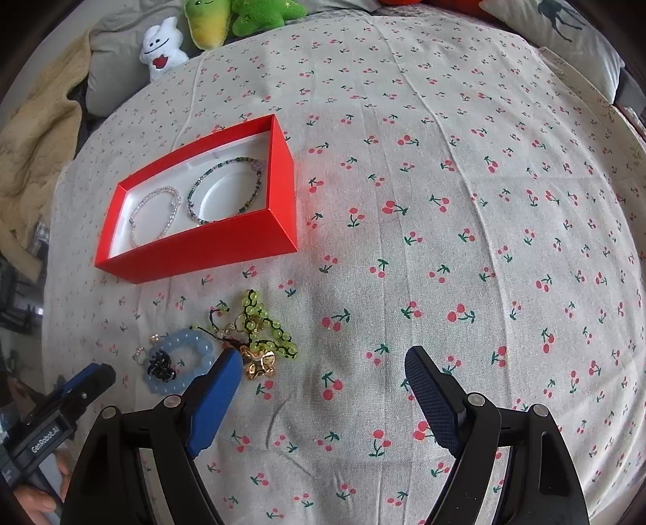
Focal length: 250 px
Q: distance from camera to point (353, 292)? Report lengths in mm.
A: 153
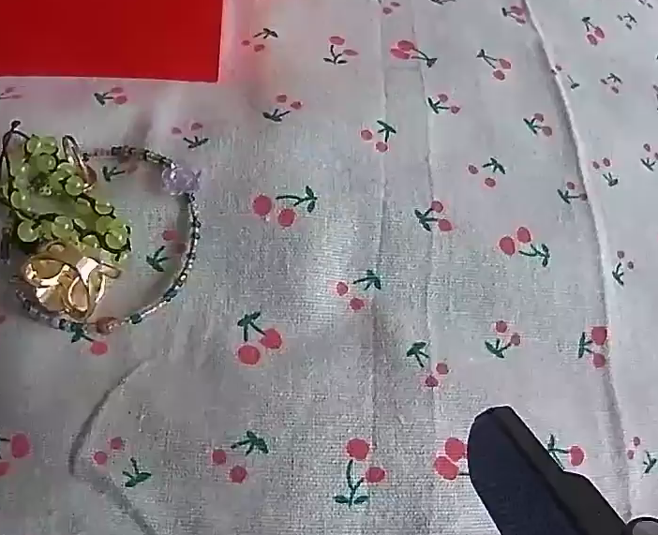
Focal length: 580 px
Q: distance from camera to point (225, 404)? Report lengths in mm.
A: 143
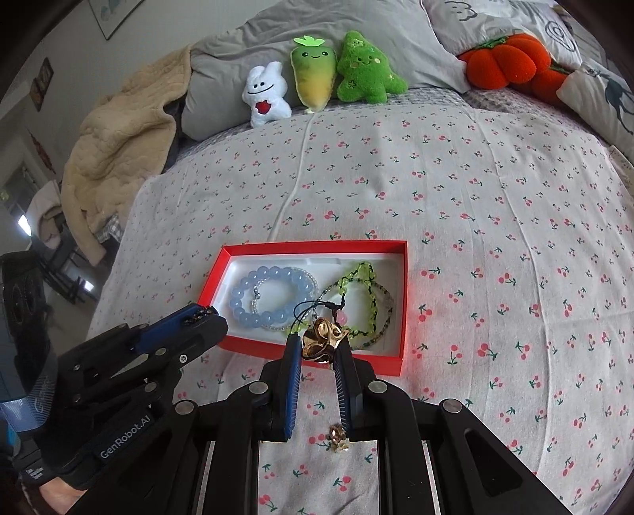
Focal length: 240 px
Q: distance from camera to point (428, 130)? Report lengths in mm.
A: 289
